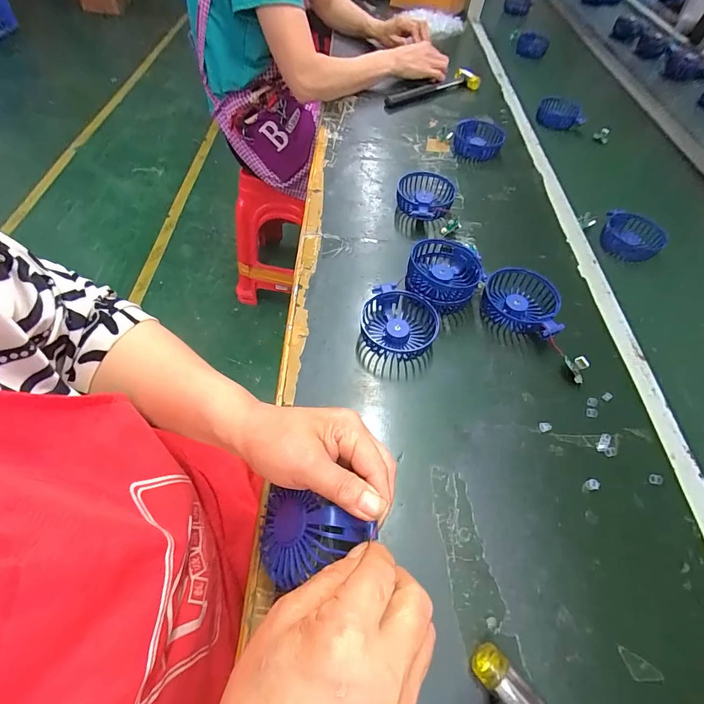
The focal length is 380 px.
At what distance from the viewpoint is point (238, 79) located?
0.78 meters

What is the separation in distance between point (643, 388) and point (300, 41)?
766 millimetres

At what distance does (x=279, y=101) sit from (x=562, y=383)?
795 mm

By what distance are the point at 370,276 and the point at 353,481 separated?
311 millimetres

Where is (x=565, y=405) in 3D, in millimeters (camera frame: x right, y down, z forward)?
(231, 57, 408)

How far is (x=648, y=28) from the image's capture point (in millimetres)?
1102

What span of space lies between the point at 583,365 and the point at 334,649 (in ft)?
1.26

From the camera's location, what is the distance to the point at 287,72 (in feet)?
2.37

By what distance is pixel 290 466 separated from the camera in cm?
24.8

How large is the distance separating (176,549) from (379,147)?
67.8 centimetres

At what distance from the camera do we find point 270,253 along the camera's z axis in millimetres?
1533

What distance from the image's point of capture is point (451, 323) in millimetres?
471

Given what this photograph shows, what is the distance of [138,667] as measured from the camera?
225mm

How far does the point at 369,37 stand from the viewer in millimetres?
895

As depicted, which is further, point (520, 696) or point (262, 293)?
point (262, 293)

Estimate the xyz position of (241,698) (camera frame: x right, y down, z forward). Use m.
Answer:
(-0.050, 0.158, 0.172)

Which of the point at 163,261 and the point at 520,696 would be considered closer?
the point at 520,696

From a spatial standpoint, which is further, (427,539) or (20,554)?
(427,539)

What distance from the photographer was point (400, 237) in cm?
55.9

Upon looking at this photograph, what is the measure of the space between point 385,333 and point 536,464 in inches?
8.18

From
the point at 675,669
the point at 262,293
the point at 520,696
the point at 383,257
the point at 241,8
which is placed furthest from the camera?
the point at 262,293

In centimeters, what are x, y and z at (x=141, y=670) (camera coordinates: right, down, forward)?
(-12.6, 19.1, 22.6)

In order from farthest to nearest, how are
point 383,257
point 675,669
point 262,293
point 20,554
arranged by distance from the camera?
1. point 262,293
2. point 383,257
3. point 675,669
4. point 20,554
